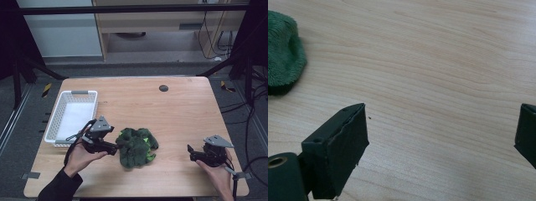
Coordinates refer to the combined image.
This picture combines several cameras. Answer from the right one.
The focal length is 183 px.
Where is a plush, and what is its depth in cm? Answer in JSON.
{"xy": [273, 50], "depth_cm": 16.0}
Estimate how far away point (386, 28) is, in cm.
23.7
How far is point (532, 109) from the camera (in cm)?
8.5
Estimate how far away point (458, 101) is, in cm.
16.9
